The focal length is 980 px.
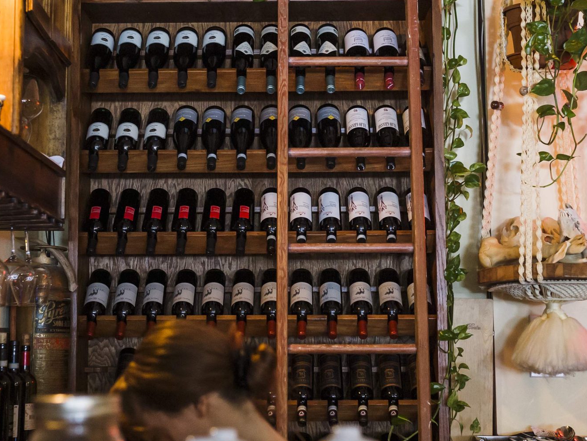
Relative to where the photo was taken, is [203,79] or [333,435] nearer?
[333,435]

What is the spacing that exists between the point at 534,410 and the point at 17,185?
232 centimetres

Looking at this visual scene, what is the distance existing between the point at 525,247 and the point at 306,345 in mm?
837

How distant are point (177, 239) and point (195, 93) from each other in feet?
1.93

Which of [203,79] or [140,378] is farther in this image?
[203,79]

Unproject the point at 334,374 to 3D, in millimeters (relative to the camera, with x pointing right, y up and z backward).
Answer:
(149, -559, -3549)

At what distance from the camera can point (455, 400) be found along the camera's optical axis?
349 cm

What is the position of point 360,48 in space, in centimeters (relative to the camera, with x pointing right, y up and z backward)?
(25, 64, -364)

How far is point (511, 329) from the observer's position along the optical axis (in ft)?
12.5

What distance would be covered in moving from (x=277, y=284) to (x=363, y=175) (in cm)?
80

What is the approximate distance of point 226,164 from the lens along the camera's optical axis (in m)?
3.55

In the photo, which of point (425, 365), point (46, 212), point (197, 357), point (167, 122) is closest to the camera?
point (197, 357)

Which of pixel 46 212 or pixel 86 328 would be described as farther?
pixel 86 328

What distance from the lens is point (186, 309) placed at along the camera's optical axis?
3.47 meters

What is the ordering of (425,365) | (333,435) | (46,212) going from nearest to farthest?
(333,435)
(46,212)
(425,365)

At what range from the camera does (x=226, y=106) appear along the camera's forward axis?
3885 millimetres

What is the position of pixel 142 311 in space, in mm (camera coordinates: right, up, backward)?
(-552, -334, -3557)

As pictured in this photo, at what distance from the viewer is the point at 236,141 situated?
11.8 ft

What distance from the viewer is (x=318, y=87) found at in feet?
11.8

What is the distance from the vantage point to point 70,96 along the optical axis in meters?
3.40

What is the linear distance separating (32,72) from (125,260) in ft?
2.98

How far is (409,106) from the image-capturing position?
3.49 meters

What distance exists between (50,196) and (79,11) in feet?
3.73
